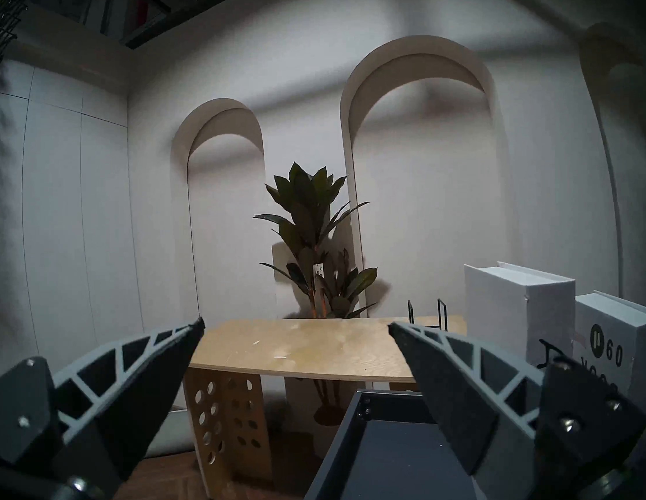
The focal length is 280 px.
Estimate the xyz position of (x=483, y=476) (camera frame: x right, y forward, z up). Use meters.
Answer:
(0.046, 0.068, -0.064)

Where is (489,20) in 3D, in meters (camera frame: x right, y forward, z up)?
(0.885, 1.231, 1.192)

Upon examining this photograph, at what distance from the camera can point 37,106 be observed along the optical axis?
1.273 meters

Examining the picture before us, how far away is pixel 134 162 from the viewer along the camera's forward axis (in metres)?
1.986

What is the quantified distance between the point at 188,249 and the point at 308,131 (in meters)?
1.254

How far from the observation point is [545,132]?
119.8cm

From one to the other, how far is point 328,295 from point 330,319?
11.8cm

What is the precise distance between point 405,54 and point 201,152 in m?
1.545

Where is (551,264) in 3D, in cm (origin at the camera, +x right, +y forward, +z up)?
(106.3, 121.8, -6.9)

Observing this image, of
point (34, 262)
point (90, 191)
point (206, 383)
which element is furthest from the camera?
point (90, 191)

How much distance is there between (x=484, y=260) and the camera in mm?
1483

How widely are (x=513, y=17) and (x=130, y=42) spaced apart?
2924mm

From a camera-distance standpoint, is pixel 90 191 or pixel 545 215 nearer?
pixel 545 215

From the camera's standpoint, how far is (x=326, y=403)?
1.478m

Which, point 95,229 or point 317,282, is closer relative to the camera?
point 317,282

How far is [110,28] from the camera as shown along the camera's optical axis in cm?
253.1

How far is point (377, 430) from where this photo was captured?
0.443 m

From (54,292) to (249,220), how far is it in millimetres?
1308

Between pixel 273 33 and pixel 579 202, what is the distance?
76.62 inches

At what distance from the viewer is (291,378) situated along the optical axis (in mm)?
1642

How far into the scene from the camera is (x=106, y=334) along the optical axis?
5.685 feet

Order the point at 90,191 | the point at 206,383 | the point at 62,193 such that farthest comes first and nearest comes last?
1. the point at 90,191
2. the point at 62,193
3. the point at 206,383
